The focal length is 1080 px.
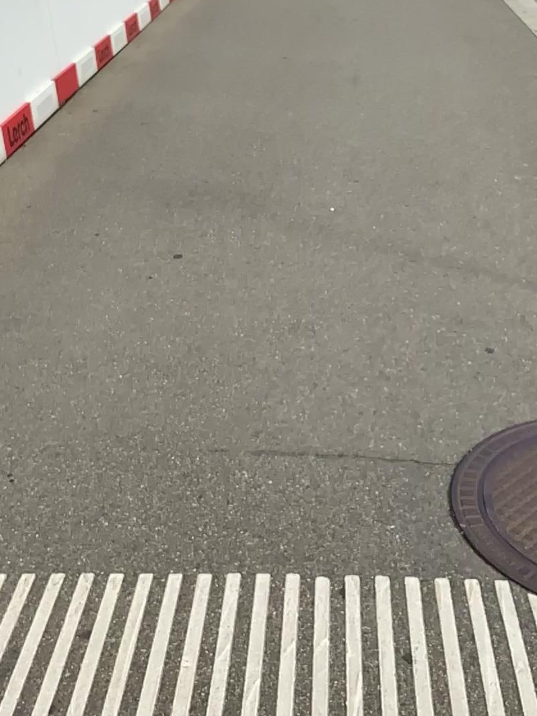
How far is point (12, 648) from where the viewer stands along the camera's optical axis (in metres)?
2.03

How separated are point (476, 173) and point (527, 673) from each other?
2.84 meters

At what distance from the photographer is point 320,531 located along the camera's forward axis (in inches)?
91.7

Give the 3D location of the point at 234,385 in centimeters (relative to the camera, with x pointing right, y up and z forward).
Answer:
(-9, -7, 292)

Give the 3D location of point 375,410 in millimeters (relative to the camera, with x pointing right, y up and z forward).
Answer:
(276, -136, 2764)

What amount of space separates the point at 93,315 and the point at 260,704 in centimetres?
173

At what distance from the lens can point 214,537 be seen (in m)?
2.33

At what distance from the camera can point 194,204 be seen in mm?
4260

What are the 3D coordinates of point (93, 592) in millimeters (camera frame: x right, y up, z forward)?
(-347, -465, 2169)

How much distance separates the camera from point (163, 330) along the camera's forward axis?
10.6 ft

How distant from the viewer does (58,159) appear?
4895 mm

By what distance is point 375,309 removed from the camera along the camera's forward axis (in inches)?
130

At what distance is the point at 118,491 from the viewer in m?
2.49

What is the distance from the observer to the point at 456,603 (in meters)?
2.11

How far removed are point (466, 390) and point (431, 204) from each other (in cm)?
147
